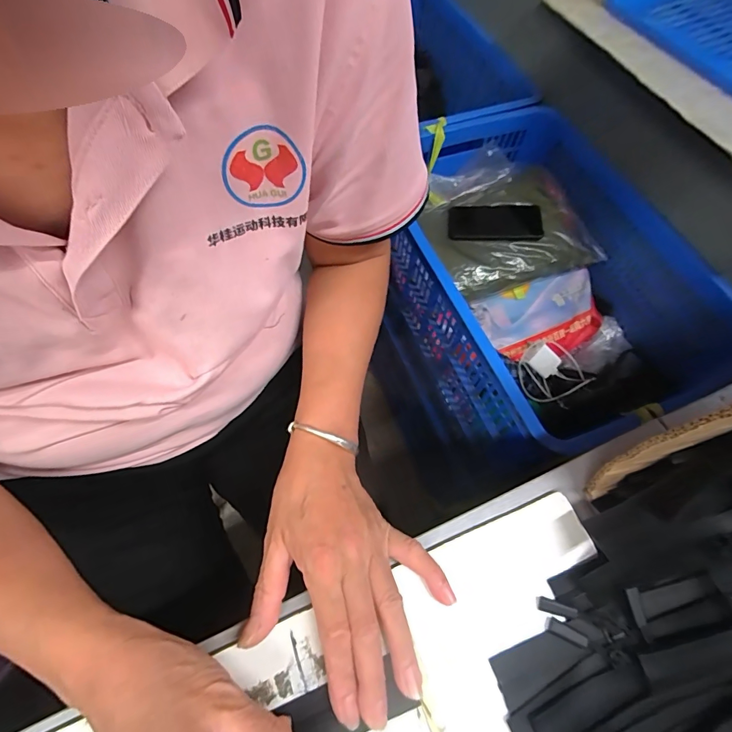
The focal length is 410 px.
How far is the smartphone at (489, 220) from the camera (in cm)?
77.4
